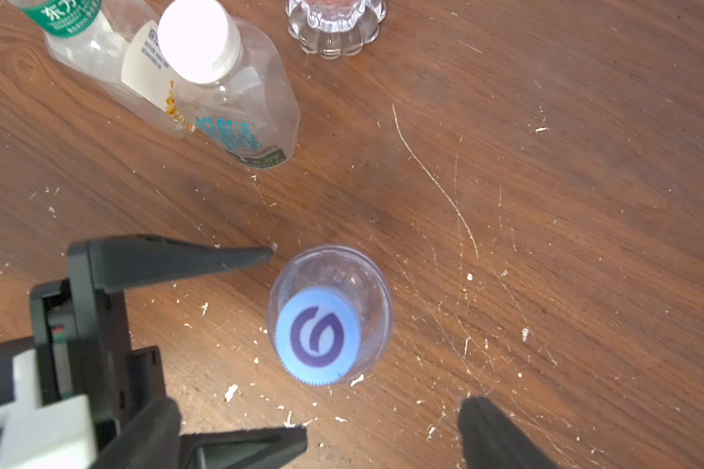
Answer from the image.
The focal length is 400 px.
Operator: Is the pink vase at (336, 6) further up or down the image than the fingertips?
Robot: Up.
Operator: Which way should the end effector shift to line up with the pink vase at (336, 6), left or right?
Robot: Right.
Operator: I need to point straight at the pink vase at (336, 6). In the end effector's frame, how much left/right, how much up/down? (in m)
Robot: Right 0.025 m and up 0.070 m.
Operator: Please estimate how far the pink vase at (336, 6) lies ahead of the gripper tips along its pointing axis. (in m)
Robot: 0.295 m.
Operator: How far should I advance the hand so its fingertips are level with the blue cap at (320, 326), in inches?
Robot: 2.0 in.
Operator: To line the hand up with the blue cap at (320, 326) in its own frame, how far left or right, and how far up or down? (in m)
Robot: Right 0.006 m and down 0.020 m.
